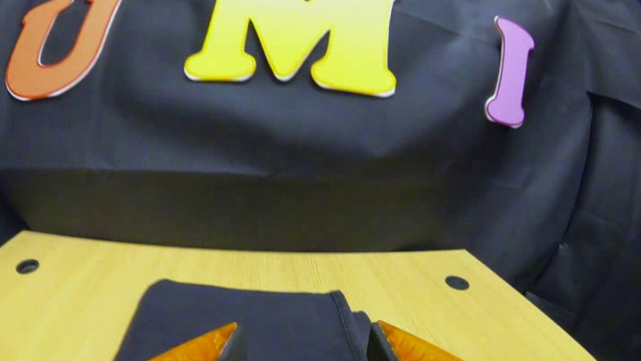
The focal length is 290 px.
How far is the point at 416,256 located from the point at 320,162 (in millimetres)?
303

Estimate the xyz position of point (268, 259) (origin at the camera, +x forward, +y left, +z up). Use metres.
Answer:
(0.468, 0.090, -0.154)

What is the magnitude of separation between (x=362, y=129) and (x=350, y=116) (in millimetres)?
30

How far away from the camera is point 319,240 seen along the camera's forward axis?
0.51 meters

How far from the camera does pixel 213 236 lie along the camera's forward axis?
45.8 cm

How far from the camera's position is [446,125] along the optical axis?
48.4 cm

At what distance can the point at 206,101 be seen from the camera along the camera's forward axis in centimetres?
39.3

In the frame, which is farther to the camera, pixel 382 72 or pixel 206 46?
pixel 382 72

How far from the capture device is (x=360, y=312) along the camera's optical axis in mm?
353

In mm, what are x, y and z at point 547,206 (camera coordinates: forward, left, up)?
(591, -616, -55)

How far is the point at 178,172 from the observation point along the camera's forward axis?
406mm

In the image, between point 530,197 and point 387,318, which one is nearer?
point 387,318

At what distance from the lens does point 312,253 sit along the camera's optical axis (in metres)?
0.51

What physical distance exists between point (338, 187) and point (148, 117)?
33.6 cm

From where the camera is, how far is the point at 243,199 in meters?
0.45

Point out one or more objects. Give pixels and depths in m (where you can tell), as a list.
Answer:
- dark jeans (279, 340)
- wooden table (511, 344): 0.284 m

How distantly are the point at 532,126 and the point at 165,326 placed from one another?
81.3cm

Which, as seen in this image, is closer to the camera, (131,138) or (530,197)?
(131,138)
